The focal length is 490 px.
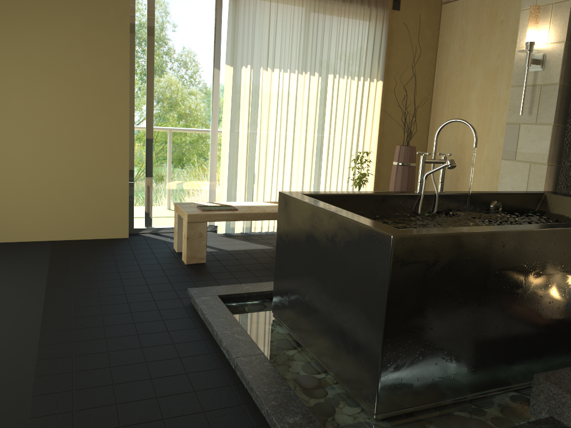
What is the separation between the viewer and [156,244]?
435 cm

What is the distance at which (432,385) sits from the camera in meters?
1.97

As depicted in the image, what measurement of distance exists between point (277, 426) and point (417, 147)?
14.6 feet

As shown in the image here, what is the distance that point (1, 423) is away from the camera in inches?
70.1

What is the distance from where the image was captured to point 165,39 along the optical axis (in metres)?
4.52

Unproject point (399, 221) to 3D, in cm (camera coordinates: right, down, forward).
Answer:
(62, 8, 267)

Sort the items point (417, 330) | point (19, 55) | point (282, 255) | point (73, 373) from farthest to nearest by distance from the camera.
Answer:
1. point (19, 55)
2. point (282, 255)
3. point (73, 373)
4. point (417, 330)

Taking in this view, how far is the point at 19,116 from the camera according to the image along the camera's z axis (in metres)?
4.02

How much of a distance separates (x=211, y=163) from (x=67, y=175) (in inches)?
51.9

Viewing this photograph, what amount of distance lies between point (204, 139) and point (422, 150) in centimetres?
250

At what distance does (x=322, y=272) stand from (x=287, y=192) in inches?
23.6

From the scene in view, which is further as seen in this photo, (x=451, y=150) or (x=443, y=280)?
(x=451, y=150)

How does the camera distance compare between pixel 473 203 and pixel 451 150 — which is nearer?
pixel 473 203

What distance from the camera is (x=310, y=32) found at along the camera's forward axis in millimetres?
4848

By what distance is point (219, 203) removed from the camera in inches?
169

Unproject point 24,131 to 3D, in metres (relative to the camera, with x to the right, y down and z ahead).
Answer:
(-2.14, -0.62, 4.05)

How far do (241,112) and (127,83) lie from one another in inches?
41.5

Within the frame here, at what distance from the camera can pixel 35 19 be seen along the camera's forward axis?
3.95 meters

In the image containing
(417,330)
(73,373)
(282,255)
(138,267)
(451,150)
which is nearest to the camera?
(417,330)

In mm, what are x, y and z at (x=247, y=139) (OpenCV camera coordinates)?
(-369, -646, 4774)

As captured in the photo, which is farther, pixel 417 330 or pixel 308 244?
pixel 308 244

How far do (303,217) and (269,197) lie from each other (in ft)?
8.42

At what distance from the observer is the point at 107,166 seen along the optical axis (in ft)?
14.3
